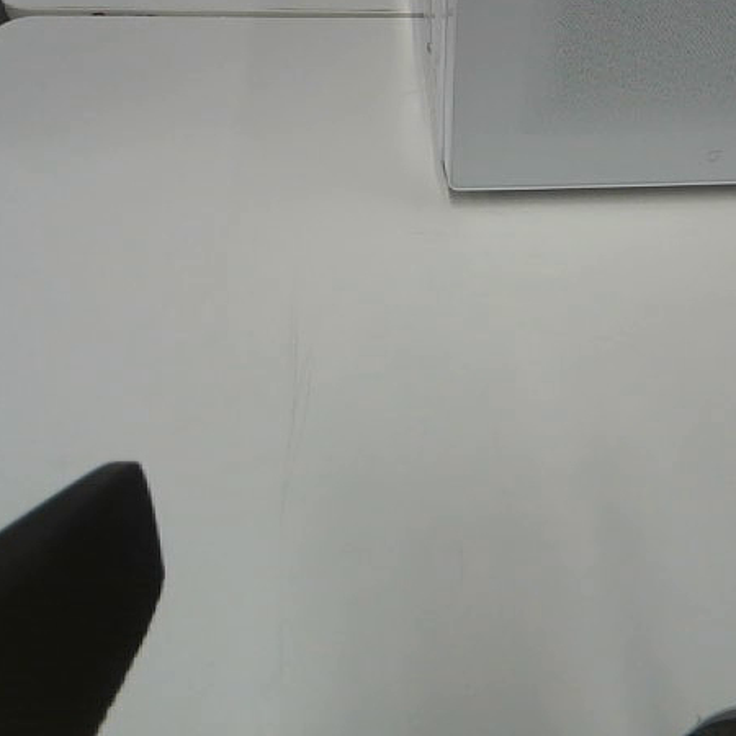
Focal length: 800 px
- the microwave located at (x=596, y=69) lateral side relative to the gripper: right
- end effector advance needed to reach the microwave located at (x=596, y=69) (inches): 15.2
